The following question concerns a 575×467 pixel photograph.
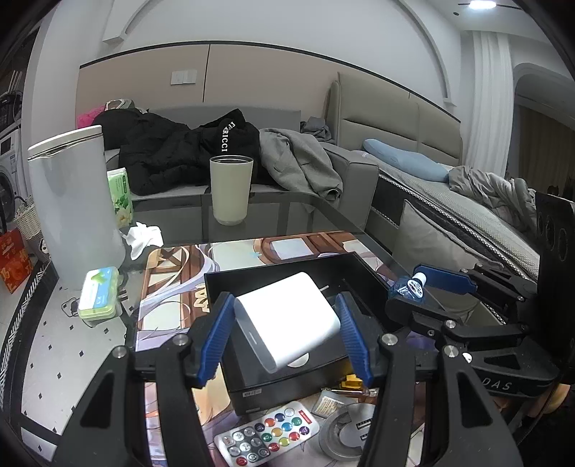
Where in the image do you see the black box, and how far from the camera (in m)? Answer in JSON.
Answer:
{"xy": [280, 272], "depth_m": 0.231}

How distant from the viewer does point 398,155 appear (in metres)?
1.155

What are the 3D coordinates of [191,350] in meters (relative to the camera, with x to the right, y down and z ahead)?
(-0.036, 0.042, 0.070)

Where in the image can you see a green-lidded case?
[99,293]

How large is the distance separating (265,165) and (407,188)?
0.669m

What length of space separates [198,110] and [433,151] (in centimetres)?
208.6

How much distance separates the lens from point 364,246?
0.422m

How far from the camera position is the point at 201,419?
13.3 cm

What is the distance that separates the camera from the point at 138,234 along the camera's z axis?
325 millimetres

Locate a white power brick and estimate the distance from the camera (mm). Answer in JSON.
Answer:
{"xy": [288, 319], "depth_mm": 99}

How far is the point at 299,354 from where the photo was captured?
0.093 meters

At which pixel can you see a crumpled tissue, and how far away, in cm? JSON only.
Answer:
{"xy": [142, 238], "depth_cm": 32.8}

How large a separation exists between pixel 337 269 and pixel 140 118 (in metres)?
1.142

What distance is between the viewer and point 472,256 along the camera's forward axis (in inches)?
18.74

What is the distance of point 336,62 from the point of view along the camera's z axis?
1.222 m

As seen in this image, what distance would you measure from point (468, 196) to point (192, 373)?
5.489 feet

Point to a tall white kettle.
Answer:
[75,204]

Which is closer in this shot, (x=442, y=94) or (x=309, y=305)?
(x=309, y=305)

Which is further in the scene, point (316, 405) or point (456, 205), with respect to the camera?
point (456, 205)

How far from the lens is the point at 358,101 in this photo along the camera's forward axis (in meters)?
1.309

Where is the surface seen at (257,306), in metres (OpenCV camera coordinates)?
(-0.014, 0.032, 0.100)

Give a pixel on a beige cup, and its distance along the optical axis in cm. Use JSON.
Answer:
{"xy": [230, 190], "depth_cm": 39.7}

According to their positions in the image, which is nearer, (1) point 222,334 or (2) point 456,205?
(1) point 222,334
